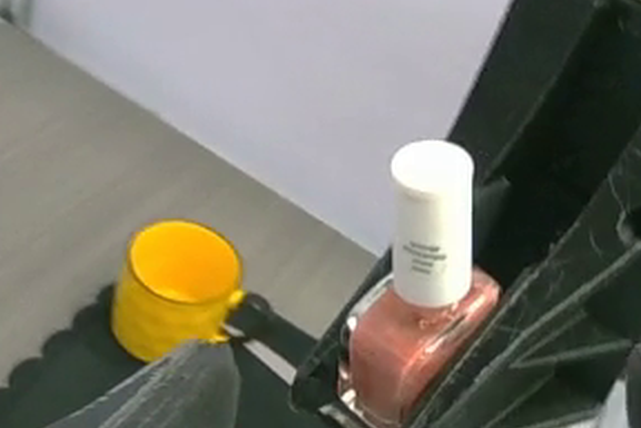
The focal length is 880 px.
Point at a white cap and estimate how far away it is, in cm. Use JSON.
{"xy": [430, 170], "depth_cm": 16.3}
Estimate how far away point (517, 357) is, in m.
0.200
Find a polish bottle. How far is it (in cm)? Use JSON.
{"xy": [410, 326], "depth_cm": 18.5}
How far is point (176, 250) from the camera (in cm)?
68.7
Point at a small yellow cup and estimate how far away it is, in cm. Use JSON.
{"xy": [176, 288], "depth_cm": 68.7}
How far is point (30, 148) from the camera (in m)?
0.810
